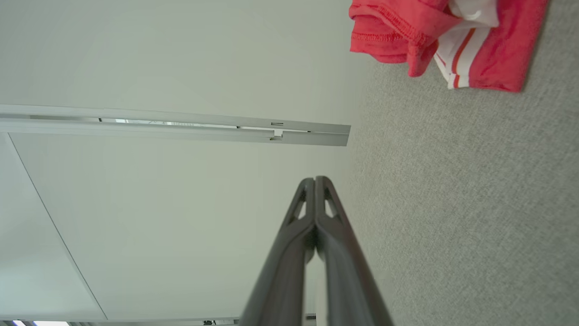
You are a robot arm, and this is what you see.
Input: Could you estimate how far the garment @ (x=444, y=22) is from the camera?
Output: 12.8 cm
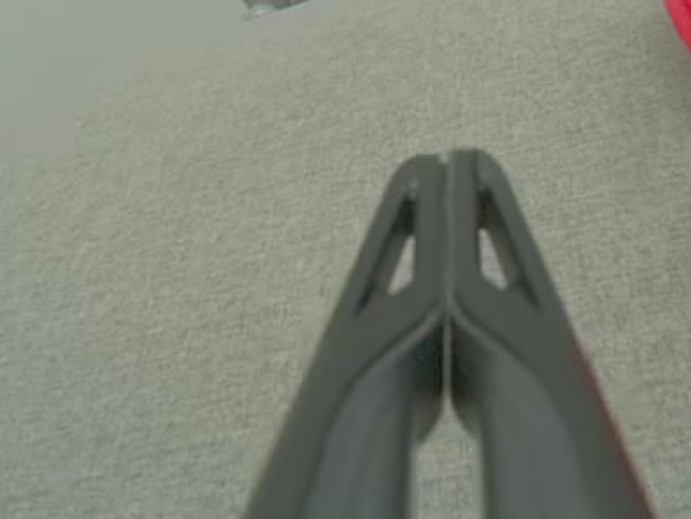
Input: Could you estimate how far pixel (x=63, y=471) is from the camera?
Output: 28.1 cm
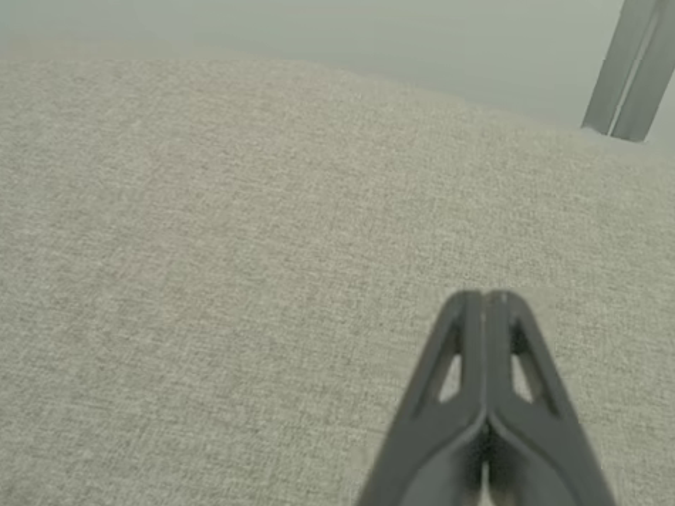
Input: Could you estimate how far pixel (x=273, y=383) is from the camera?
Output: 23.3 cm
